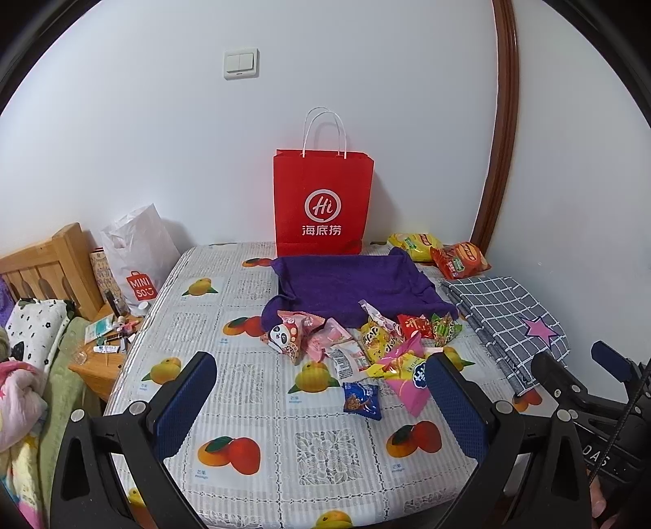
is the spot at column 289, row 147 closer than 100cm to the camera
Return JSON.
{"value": true}
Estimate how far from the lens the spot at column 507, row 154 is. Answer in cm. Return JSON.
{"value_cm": 56}
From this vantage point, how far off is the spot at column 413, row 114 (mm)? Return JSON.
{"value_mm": 541}
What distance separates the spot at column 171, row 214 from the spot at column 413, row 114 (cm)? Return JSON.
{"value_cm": 76}
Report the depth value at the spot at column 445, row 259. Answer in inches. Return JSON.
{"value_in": 24}
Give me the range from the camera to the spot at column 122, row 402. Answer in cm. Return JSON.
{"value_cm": 27}
